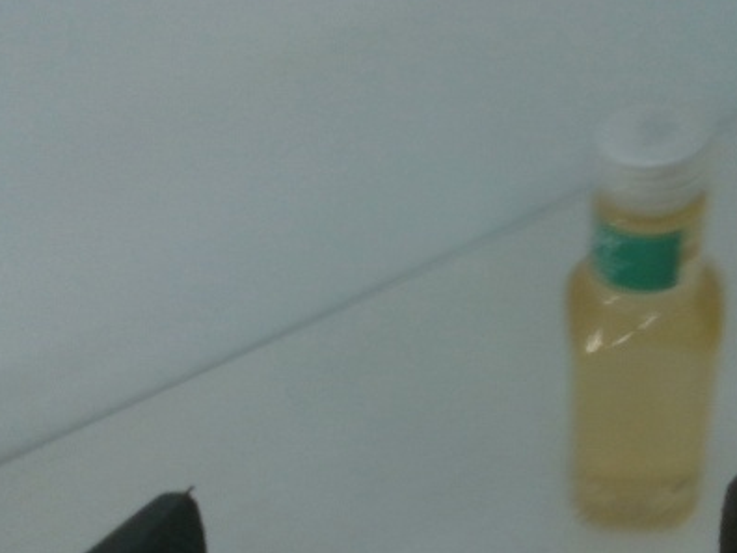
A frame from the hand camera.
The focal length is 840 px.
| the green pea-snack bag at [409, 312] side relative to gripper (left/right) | Can't see any green pea-snack bag |
| pixel of the yellow-liquid bottle | [643, 339] |
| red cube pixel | Not in this picture |
